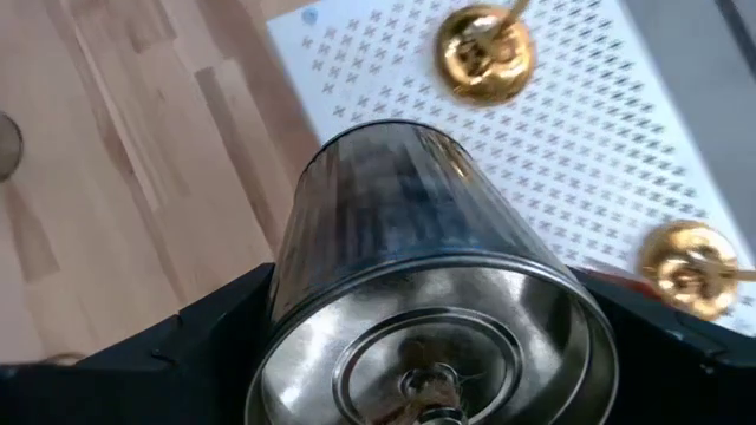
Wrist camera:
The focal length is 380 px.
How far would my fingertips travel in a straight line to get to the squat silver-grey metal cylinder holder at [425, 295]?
3.4 cm
